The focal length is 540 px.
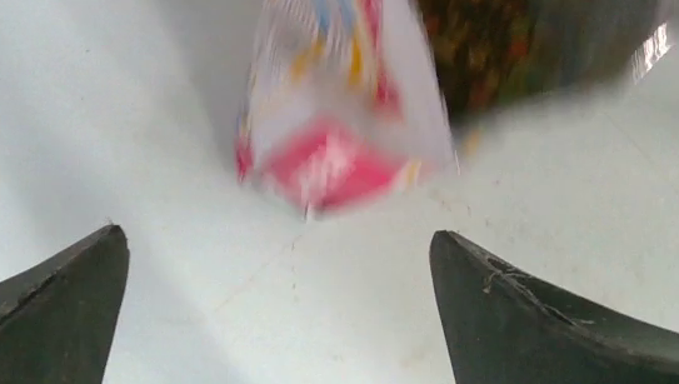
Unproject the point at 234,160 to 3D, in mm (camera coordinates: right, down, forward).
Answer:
(-100, -30, 498)

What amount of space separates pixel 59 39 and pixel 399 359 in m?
0.446

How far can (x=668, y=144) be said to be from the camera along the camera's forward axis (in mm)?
516

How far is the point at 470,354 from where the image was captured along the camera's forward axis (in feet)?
0.404

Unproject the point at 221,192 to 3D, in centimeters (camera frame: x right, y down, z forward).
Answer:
(-11.1, 0.0, 49.4)

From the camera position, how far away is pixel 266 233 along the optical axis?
493 mm

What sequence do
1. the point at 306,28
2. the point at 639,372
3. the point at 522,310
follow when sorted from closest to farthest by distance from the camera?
the point at 639,372, the point at 522,310, the point at 306,28

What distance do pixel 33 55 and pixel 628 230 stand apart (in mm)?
586

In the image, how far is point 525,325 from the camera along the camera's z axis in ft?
0.317

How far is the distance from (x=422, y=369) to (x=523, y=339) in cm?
41.2

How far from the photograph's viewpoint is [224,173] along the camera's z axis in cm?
49.6

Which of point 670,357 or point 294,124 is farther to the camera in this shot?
point 294,124

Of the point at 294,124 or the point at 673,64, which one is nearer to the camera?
the point at 294,124

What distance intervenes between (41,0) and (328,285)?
40.1 centimetres

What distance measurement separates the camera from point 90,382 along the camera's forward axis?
117mm

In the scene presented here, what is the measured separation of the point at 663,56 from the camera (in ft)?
1.718

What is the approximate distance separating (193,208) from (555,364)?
0.439 m

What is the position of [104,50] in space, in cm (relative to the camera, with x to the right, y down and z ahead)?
(-23.2, -13.9, 50.4)

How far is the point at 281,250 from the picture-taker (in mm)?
492

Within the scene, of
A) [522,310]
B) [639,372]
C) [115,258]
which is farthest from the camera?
[115,258]

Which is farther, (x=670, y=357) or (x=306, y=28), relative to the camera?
(x=306, y=28)

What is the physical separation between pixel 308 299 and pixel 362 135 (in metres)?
0.263

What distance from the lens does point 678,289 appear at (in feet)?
1.650
